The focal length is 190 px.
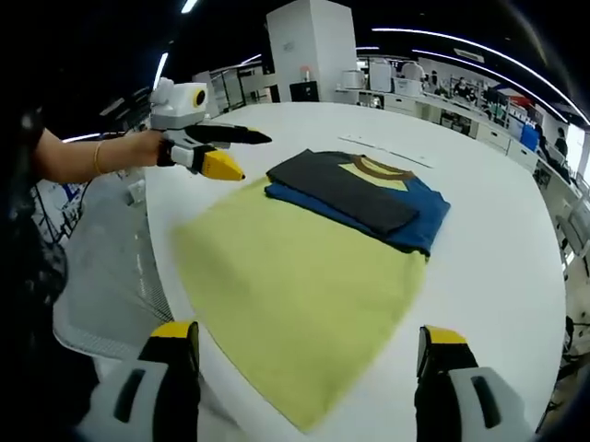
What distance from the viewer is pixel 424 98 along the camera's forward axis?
1.71 meters

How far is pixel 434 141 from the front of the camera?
1.681 ft

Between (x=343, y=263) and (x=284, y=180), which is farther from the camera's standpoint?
(x=284, y=180)

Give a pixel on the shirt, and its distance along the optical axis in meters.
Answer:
(364, 194), 0.314 meters

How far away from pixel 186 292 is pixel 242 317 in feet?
0.33

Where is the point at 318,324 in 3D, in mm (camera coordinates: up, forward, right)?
(-90, 183, 14)

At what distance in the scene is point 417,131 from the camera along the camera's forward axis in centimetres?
58.8

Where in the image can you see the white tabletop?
[498,276]

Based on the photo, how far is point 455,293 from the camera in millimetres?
177

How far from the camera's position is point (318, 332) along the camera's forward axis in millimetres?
176

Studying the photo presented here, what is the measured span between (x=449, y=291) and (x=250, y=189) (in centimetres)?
37.8

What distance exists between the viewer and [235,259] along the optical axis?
254 mm

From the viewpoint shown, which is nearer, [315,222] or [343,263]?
[343,263]

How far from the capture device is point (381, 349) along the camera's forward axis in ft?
0.51

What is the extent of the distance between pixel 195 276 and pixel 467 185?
0.56 meters

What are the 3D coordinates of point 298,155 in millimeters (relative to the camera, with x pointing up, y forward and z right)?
(196, 448, -17)

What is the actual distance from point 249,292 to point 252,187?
0.23 m

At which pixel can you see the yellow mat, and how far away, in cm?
(295,285), 21.7 cm

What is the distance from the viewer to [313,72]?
1949mm

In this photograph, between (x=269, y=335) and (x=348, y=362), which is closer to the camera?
(x=348, y=362)
